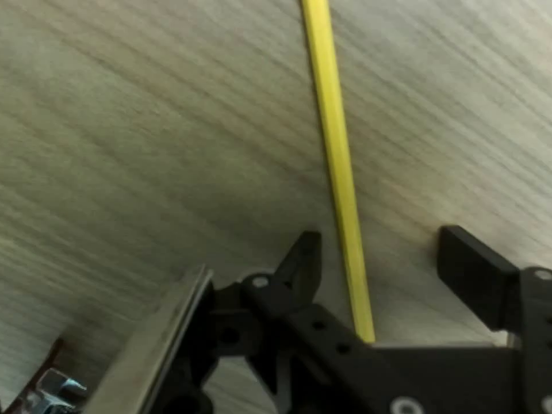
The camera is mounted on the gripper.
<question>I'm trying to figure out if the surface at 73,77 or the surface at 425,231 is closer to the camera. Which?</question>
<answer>the surface at 73,77</answer>
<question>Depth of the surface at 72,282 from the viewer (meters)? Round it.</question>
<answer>0.17 m</answer>
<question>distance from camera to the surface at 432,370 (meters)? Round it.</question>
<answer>0.09 m</answer>
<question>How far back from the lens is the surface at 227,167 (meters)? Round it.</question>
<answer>0.15 m</answer>
